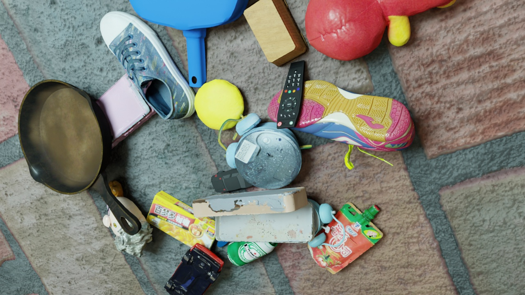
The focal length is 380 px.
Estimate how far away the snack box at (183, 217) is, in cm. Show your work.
Edge pixels: (151, 204), (214, 240)
Real size ≈ 15.4 cm
Size in the image = √((214 - 151)² + (240 - 204)²) = 73 px
Depth = focal length × real size / size in the image = 380 × 15.4 / 73 = 80.2 cm
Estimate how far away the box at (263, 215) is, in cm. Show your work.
Edge pixels: (195, 216), (313, 206)
Real size ≈ 21.4 cm
Size in the image = √((313 - 195)² + (216 - 206)²) = 118 px
Depth = focal length × real size / size in the image = 380 × 21.4 / 118 = 68.9 cm
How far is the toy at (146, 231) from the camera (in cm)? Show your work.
Edge pixels: (108, 183), (147, 243)
Real size ≈ 15.1 cm
Size in the image = √((147 - 108)² + (243 - 183)²) = 72 px
Depth = focal length × real size / size in the image = 380 × 15.1 / 72 = 79.7 cm
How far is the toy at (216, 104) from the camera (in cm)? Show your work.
Edge pixels: (218, 79), (218, 130)
Real size ≈ 9.2 cm
Size in the image = 130 - 79 = 51 px
Depth = focal length × real size / size in the image = 380 × 9.2 / 51 = 68.5 cm
